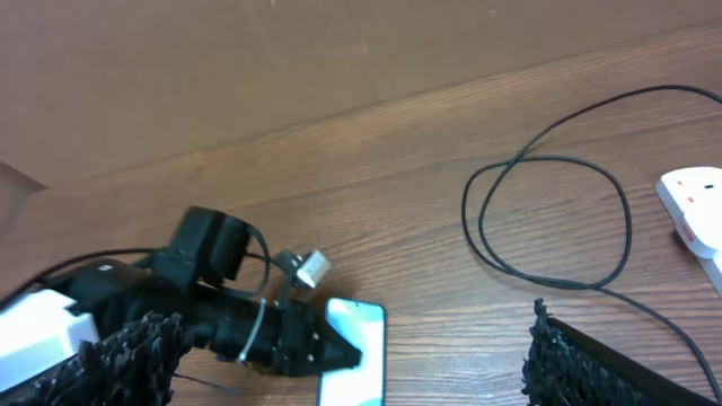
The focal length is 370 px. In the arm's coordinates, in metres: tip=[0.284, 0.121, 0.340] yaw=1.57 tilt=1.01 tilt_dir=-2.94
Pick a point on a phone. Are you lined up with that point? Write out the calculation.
Phone: at (352, 387)
Where the gripper would land if it went straight down: (457, 403)
Gap right in the picture ≈ -0.110 m
Gap up in the picture ≈ 0.015 m
Picture right, in the arm's axes = (cos(yaw), sin(yaw)) = (cos(1.57), sin(1.57)) = (0.001, 1.000)
Picture up, in the arm's axes = (-sin(yaw), cos(yaw)) = (-1.000, 0.001)
Move = gap right × picture right + gap up × picture up = -0.110 × (0.001, 1.000) + 0.015 × (-1.000, 0.001) = (-0.015, -0.110) m
Target = tip + move = (0.284, 0.121) + (-0.015, -0.110) = (0.269, 0.011) m
Length of the move = √((-0.015)² + (-0.110)²) = 0.111 m
Lined up (within 0.02 m)? 0.111 ≥ 0.02, so no
